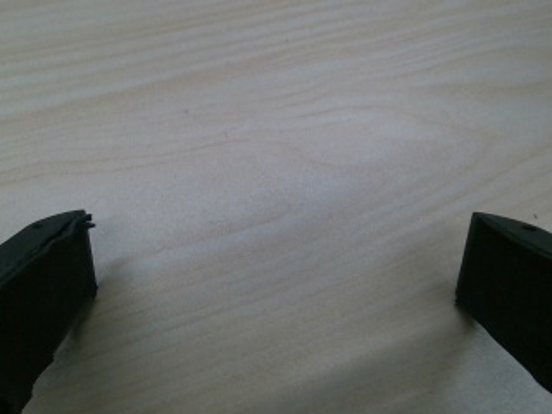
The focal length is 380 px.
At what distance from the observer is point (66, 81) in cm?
12.1

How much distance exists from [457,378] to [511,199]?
0.183ft

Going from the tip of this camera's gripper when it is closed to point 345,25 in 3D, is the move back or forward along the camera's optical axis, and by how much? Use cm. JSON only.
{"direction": "forward", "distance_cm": 3.1}

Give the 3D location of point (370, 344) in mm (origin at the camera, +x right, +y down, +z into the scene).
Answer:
(23, 33, 93)

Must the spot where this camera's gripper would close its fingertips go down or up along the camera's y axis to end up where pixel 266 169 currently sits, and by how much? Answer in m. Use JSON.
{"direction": "up", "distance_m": 0.019}

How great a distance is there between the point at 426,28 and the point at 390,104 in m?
0.043

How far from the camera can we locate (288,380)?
0.289 ft

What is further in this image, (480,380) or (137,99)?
(137,99)

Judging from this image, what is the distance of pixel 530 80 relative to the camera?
0.455 feet

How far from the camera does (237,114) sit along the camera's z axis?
120 millimetres

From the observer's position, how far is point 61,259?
0.228 ft

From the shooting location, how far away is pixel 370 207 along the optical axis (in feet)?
0.360

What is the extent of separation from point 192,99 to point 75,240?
65 millimetres

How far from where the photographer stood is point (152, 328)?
9.0 centimetres

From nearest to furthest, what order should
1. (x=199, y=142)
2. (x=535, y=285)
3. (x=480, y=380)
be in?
(x=535, y=285) < (x=480, y=380) < (x=199, y=142)

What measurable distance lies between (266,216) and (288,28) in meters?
0.076

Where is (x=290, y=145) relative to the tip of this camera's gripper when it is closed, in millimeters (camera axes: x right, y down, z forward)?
(5, -26, 3)

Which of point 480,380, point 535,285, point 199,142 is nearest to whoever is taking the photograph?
point 535,285

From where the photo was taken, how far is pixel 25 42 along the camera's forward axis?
0.127 meters

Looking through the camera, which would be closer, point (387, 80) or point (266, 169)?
point (266, 169)

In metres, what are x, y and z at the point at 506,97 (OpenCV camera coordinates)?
(0.078, -0.037, 0.134)

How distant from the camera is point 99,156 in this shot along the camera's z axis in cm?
11.0

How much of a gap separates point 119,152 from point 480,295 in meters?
0.101

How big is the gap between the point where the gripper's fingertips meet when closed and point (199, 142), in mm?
36

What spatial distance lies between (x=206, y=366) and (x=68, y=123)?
0.281 ft

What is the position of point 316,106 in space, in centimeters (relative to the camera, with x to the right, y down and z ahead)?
(1.3, -3.3, 12.4)

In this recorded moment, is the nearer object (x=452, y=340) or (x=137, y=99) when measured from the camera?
(x=452, y=340)
